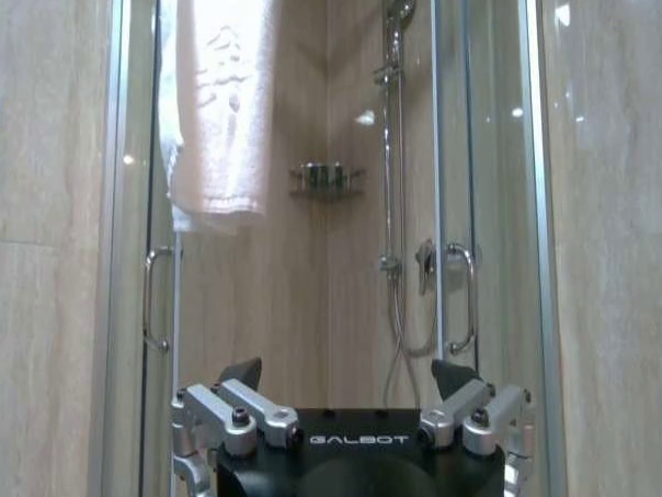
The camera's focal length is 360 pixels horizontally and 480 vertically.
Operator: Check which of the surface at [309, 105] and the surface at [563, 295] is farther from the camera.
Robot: The surface at [309, 105]
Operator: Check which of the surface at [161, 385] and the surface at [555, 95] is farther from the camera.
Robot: The surface at [555, 95]
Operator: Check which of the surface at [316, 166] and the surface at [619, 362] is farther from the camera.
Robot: The surface at [316, 166]
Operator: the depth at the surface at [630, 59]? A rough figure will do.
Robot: About 81 cm
